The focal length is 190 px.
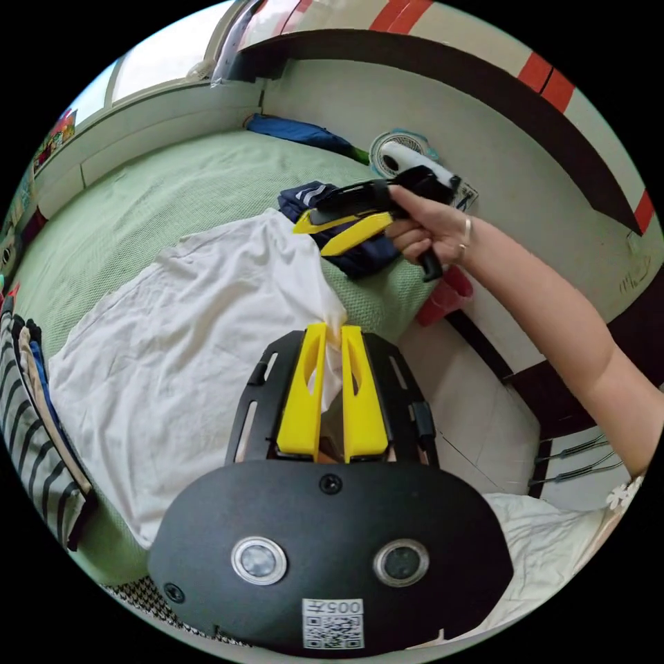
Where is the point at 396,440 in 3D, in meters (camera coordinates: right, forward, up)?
(0.022, 0.064, -0.039)

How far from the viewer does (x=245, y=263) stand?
0.293 m

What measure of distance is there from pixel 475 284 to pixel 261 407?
1.110 metres

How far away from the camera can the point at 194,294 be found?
25.3 cm

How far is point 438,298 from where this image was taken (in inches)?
34.43

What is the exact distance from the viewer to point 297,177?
48.8 centimetres

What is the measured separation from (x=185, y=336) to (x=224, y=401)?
11.4 cm

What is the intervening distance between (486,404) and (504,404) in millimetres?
240

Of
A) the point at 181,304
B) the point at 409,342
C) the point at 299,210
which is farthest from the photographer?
the point at 409,342

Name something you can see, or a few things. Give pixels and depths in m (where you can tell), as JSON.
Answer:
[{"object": "green bed", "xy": [138, 200]}, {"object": "red bin", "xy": [443, 297], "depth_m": 0.856}, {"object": "small fan", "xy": [398, 149]}, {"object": "white t-shirt", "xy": [187, 332], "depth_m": 0.231}]

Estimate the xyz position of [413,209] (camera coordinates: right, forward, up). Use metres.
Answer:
(0.086, 0.178, 0.140)

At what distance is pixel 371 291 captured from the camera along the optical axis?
1.180 ft

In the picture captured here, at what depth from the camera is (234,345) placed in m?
0.241

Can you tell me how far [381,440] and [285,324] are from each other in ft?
0.758

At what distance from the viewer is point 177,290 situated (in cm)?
24.8

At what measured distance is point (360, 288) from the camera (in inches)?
13.91

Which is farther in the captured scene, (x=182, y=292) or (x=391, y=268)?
(x=391, y=268)

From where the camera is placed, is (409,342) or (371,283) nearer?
(371,283)
